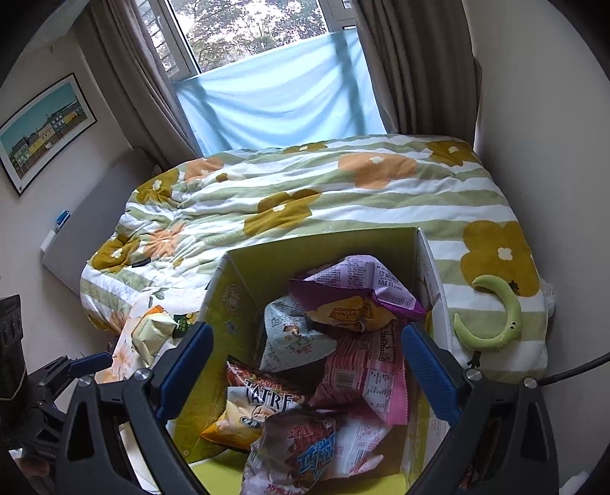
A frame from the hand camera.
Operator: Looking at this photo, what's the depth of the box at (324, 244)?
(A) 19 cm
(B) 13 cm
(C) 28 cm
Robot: C
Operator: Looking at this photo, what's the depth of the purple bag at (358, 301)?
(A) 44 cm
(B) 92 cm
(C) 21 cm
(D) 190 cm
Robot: C
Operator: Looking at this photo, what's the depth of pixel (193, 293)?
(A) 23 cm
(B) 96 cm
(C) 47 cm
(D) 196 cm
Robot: C
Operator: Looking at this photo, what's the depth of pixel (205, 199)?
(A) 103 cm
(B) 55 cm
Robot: A
